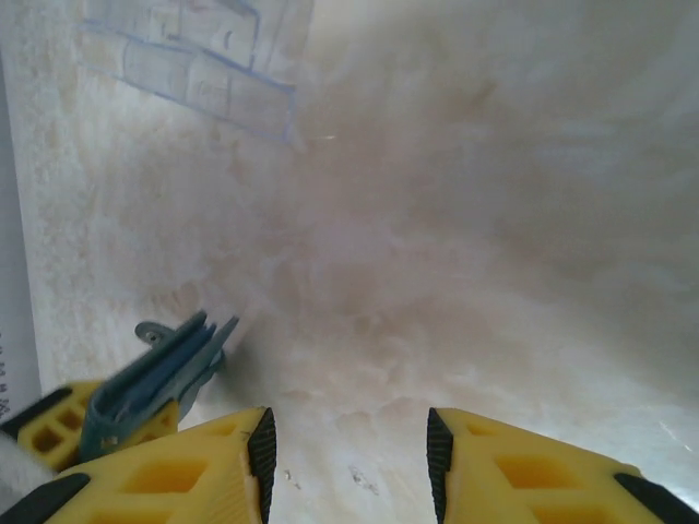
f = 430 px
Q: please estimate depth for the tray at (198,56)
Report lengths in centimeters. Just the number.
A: 24
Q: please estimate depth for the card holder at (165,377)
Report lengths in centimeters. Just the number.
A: 18
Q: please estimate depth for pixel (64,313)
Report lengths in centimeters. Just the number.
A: 50
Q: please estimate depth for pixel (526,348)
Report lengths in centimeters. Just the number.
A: 13
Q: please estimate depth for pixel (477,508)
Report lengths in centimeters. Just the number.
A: 6
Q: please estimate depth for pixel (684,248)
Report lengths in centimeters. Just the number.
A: 10
